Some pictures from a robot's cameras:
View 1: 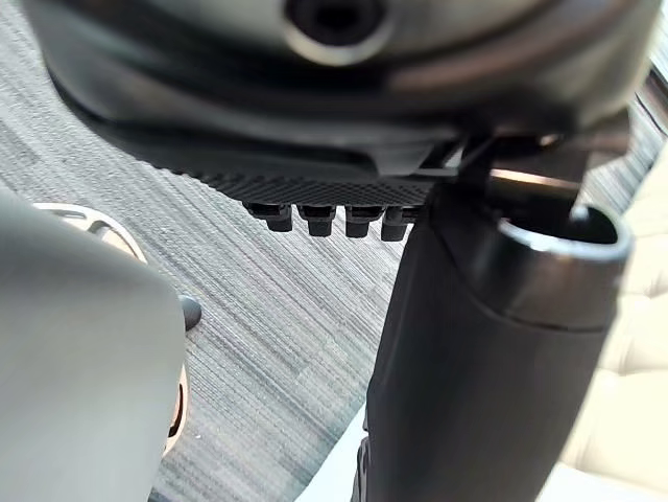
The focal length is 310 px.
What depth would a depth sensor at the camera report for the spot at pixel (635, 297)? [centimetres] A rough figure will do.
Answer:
63 centimeters.
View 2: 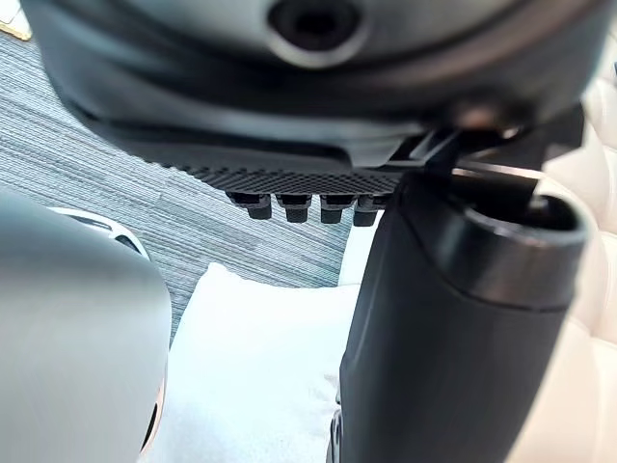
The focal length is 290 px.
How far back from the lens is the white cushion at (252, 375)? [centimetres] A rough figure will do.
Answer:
37 centimeters.
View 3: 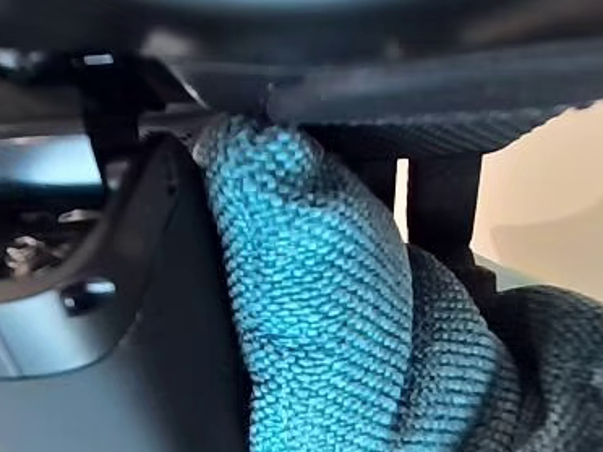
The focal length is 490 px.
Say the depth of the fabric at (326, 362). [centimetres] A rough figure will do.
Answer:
6 centimeters.
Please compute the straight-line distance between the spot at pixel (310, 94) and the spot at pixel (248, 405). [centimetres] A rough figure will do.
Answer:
4 centimeters.
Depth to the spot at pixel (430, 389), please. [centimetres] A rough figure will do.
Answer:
6 centimeters.
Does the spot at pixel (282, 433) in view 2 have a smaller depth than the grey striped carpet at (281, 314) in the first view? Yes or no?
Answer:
Yes.
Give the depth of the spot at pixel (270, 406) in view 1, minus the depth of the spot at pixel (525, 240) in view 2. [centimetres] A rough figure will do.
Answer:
53 centimeters.
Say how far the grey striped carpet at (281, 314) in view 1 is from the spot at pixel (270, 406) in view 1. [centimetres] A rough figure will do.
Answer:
17 centimeters.
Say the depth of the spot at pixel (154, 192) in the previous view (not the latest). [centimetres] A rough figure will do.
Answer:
61 centimeters.
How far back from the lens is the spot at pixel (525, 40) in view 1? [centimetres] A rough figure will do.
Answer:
4 centimeters.
